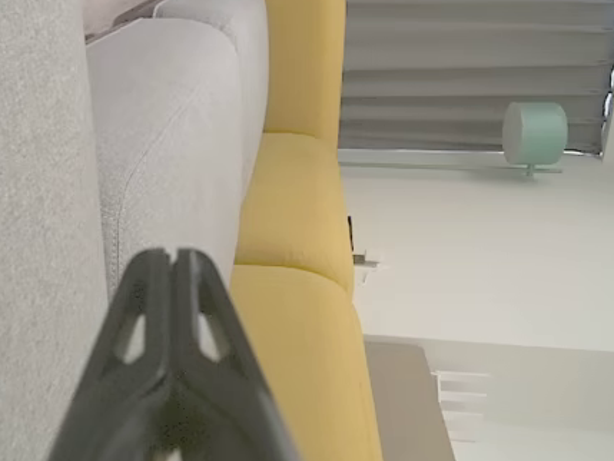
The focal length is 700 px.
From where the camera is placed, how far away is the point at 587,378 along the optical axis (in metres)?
2.162

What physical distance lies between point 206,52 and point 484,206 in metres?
2.088

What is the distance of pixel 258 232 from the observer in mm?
1926

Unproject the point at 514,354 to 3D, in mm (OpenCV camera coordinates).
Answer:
(569, 347, 2129)

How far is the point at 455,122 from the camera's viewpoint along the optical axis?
3.824 m

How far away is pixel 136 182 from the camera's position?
2.146 feet

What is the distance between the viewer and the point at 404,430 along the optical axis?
1.747 meters

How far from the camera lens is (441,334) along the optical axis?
2.148 metres

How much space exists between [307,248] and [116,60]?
955 millimetres

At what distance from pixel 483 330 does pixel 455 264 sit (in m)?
0.460

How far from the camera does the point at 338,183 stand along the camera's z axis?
8.215ft

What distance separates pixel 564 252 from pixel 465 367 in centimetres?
84.3

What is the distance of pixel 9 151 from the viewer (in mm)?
238

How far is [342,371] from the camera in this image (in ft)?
4.687

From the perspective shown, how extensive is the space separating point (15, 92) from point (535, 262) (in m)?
2.571

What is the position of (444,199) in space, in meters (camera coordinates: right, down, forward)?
(0.570, -0.136, 3.191)

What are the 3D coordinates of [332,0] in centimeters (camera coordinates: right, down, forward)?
(9.2, -90.6, 280.4)

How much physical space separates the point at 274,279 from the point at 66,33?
56.60 inches
